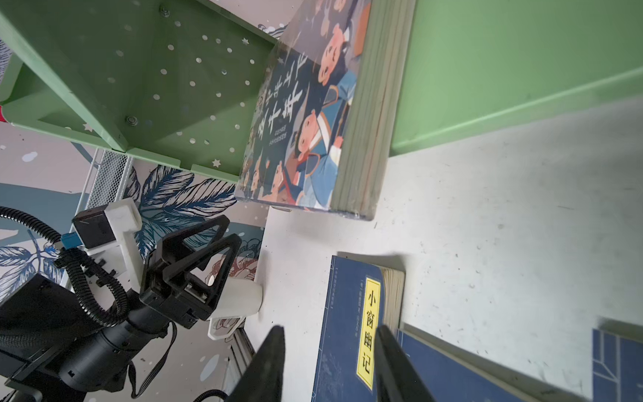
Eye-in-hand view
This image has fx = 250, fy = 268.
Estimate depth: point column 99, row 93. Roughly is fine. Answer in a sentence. The depth is 26 centimeters.
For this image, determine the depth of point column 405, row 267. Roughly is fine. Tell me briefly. About 25 centimeters from the camera.
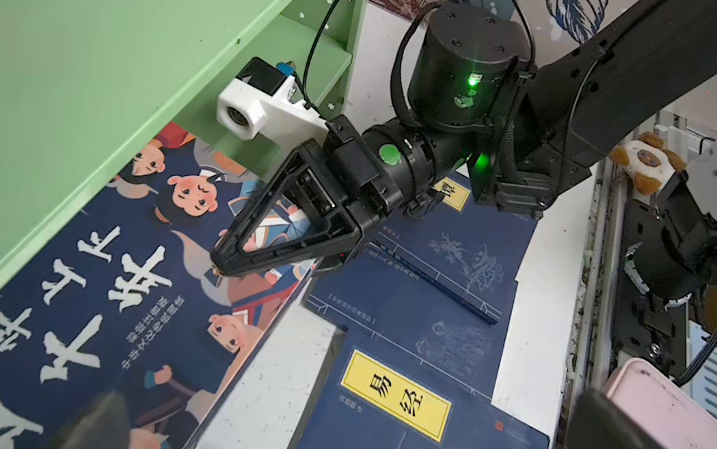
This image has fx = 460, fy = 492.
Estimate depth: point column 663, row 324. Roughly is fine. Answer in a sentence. The depth is 51 centimeters.
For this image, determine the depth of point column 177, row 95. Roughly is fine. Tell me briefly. About 21 centimeters from the camera.
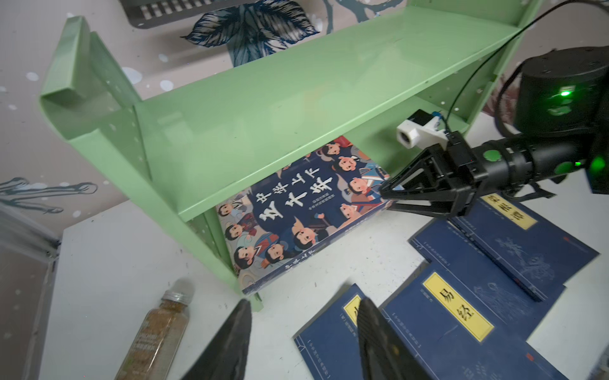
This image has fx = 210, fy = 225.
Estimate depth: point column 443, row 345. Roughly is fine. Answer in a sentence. The depth is 30 centimeters.
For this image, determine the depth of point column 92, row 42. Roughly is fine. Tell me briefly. About 20 centimeters from the camera.
